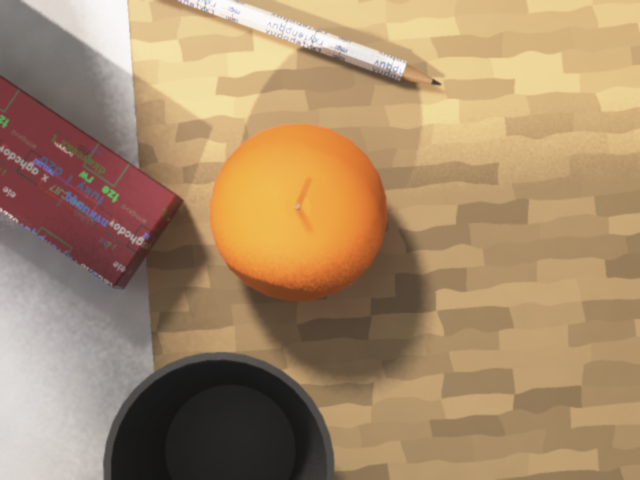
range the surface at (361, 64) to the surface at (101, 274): 14.9 centimeters
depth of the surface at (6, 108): 68.0 centimeters
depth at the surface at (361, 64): 71.2 centimeters
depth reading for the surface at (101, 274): 67.7 centimeters
